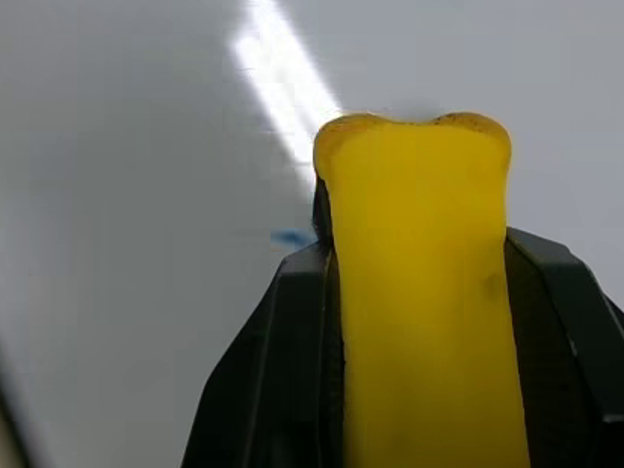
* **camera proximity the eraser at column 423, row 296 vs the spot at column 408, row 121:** the eraser at column 423, row 296
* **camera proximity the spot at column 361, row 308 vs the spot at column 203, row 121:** the spot at column 361, row 308
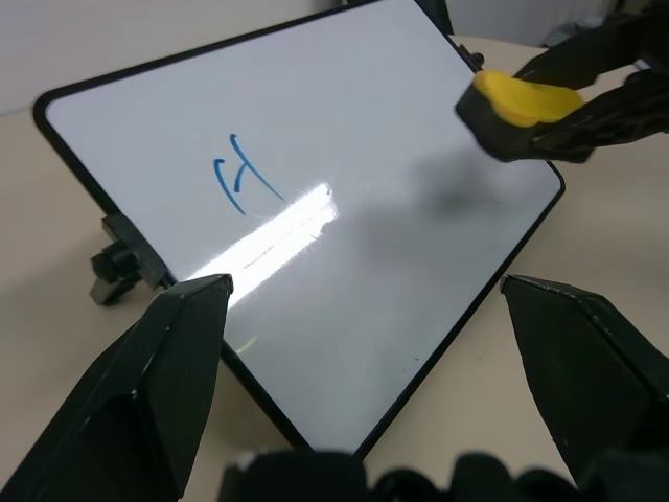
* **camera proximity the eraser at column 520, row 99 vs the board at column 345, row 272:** the eraser
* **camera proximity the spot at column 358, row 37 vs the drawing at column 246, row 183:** the drawing at column 246, row 183
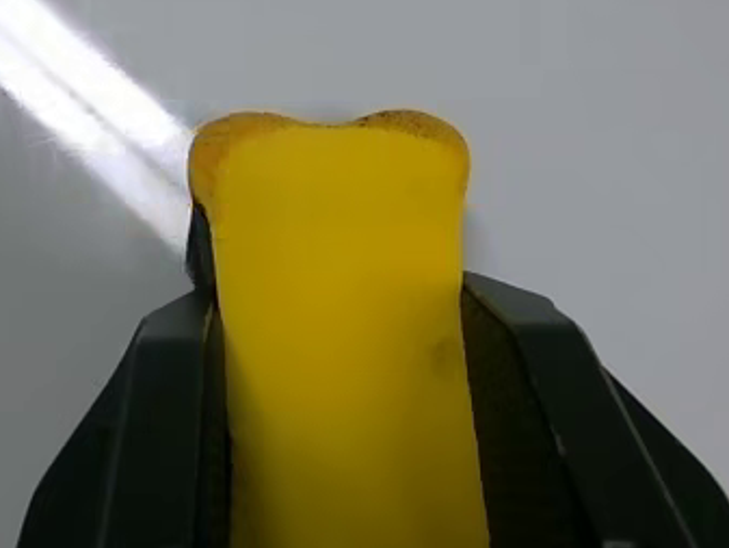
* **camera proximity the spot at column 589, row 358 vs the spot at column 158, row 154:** the spot at column 589, row 358
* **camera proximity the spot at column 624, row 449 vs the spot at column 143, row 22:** the spot at column 624, row 449
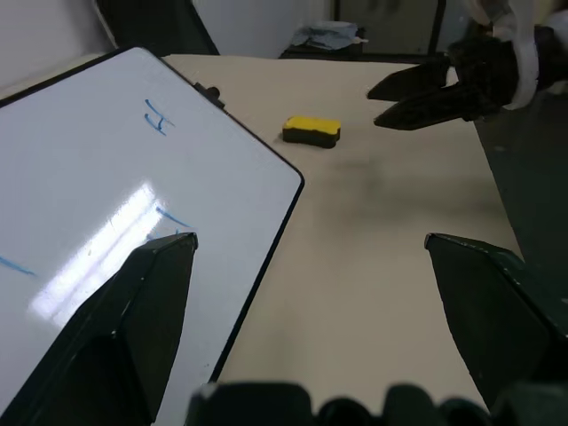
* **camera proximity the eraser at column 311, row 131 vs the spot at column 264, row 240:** the spot at column 264, row 240
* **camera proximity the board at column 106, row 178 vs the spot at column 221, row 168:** the board at column 106, row 178
